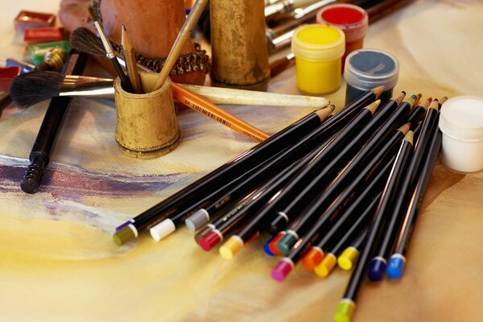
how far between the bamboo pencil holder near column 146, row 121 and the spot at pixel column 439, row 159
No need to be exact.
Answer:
186 millimetres
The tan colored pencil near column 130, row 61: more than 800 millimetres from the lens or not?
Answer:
No
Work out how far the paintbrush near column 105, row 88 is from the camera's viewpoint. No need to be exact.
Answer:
663 millimetres
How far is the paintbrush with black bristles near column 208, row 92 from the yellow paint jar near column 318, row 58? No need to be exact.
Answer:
84 millimetres
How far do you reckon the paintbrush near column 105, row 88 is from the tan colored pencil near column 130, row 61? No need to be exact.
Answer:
54 millimetres
